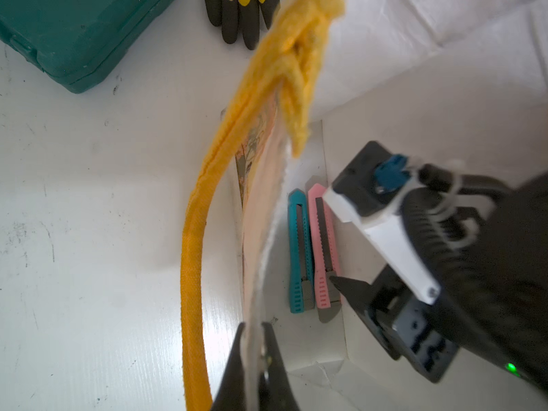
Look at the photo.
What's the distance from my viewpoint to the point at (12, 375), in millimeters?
Depth: 192 mm.
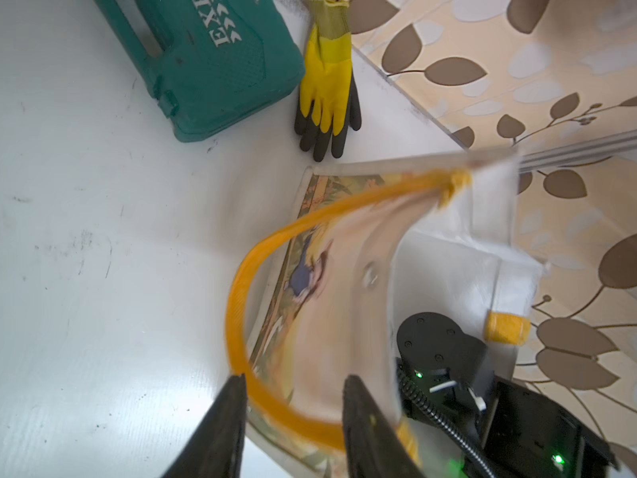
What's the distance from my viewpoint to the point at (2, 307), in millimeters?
Depth: 205 mm.
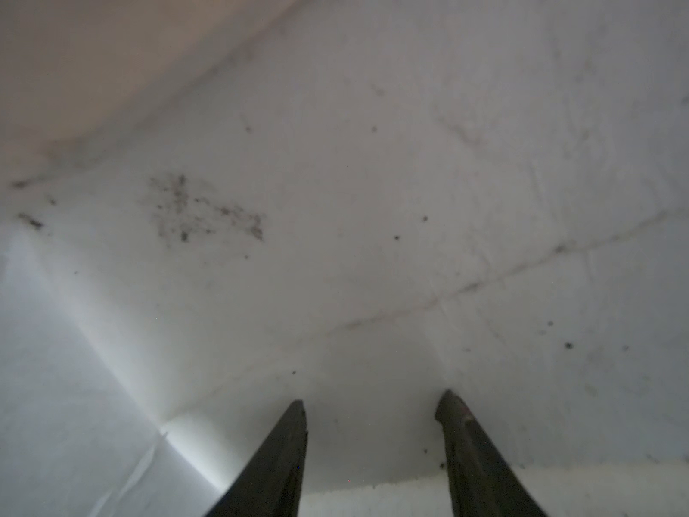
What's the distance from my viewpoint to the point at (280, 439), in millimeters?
Depth: 80 mm.
